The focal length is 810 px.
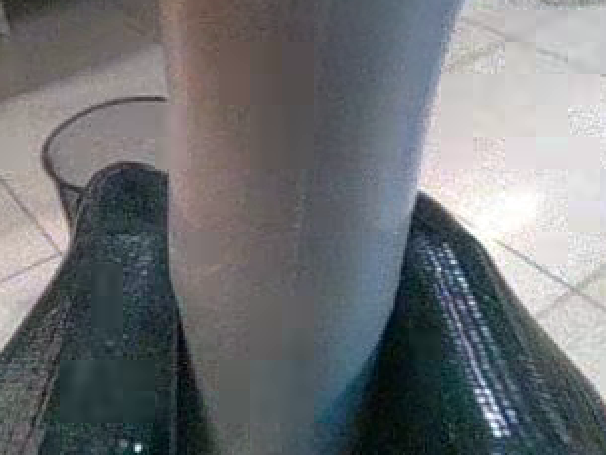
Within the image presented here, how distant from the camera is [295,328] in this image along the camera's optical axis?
0.211 ft

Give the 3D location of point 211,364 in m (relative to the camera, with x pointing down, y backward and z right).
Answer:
(0.011, -0.067, -0.008)

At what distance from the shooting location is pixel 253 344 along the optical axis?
0.065 metres

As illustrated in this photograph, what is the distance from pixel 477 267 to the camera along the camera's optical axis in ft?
0.257

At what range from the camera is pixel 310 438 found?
0.241 feet

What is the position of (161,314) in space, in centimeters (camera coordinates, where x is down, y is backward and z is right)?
(0.7, -6.3, -1.1)

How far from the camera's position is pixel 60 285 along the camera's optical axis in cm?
7.1

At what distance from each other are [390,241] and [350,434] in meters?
0.022

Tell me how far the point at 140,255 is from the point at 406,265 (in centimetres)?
2.4

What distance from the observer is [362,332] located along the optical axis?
68mm

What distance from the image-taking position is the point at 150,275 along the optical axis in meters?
0.065

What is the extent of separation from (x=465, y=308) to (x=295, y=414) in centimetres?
1.7

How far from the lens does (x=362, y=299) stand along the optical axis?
0.066m

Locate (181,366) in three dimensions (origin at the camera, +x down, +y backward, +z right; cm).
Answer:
(1.1, -6.8, -1.0)

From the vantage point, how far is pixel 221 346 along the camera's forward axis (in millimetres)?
65
